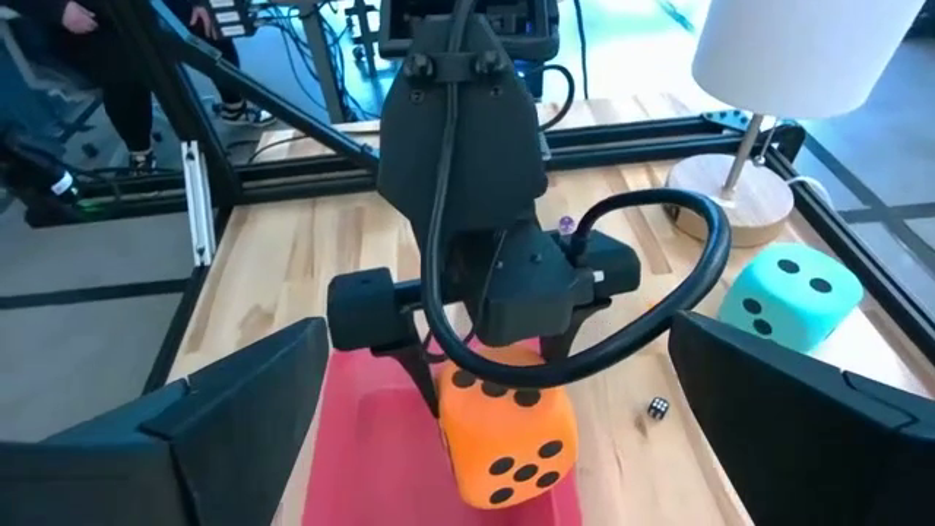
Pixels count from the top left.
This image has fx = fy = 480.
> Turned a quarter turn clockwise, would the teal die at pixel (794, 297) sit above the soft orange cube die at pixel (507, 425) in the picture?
no
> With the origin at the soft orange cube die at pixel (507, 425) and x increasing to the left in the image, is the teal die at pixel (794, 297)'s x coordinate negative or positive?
negative
